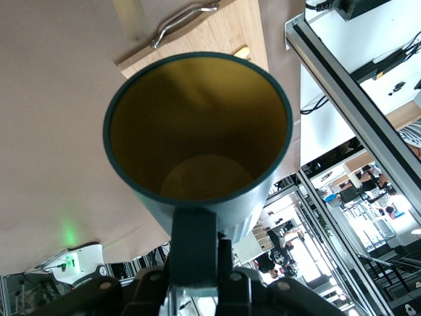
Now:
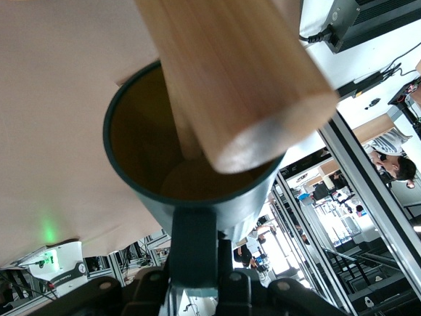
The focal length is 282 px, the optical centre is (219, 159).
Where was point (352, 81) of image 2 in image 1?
[371, 61]
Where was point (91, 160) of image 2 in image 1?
[100, 152]
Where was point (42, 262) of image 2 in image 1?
[64, 265]
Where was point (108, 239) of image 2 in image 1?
[129, 242]
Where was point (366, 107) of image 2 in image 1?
[390, 93]
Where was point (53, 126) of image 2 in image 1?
[56, 112]
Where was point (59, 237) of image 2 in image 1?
[80, 239]
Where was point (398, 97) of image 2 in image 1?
out of view
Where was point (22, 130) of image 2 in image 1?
[25, 116]
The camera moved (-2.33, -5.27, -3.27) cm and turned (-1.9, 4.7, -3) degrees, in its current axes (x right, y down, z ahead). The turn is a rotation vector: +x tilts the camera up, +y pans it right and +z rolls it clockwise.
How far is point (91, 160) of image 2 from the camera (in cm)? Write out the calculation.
In image 1: (100, 152)
Lens distortion: small
With the camera's turn undone = (100, 152) rotated by (1.9, -4.7, 3) degrees = (72, 135)
Parallax in y = 135 - 160 = -25 px
Pixels from centre = 135 - 159 = -24 px
Depth = (focal length × move down - pixels from centre × move ahead) / parallax = (282 × (-5.27) - (-24) × (-3.27)) / (-25) = (-1486.14 - 78.48) / (-25) = -1564.62 / (-25) = 62.6 cm
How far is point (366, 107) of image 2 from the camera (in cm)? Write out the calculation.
In image 1: (390, 93)
Lens distortion: small
With the camera's turn undone = (390, 93) rotated by (1.9, -4.7, 3) degrees = (364, 94)
Parallax in y = 94 - 107 = -13 px
Pixels from centre = 94 - 159 = -65 px
Depth = (focal length × move down - pixels from centre × move ahead) / parallax = (282 × (-5.27) - (-65) × (-3.27)) / (-13) = (-1486.14 - 212.55) / (-13) = -1698.69 / (-13) = 130.7 cm
